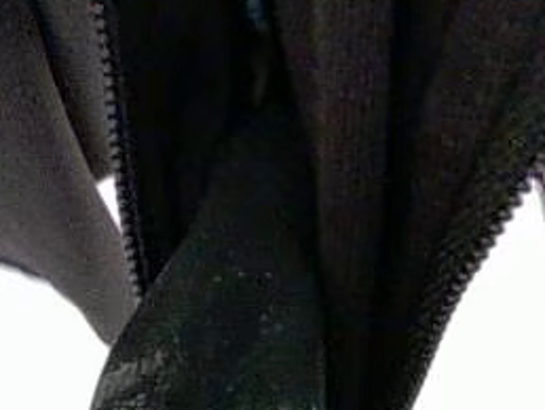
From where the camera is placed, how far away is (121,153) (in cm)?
8.9

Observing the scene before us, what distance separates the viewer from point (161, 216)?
9.0 centimetres

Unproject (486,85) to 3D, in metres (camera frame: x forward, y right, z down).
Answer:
(0.062, 0.016, -0.009)

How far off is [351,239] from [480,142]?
0.013 m

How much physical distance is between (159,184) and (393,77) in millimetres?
34

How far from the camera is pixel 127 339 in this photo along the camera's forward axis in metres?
0.064

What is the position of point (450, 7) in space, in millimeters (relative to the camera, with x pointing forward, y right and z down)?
(61, 13, -15)

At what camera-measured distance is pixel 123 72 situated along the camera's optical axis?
0.291 ft

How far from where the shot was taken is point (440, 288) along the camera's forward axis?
0.067 m

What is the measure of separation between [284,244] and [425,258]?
0.011 meters

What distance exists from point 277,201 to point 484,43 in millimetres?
22

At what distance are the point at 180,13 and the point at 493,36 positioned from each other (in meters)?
0.042

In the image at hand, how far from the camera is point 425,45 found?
2.48 inches

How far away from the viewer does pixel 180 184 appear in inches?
3.56

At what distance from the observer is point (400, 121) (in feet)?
0.216

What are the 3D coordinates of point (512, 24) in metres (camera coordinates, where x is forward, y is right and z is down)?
(0.060, 0.017, -0.013)

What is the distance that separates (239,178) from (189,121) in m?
0.017

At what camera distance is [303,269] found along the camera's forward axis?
2.60 inches
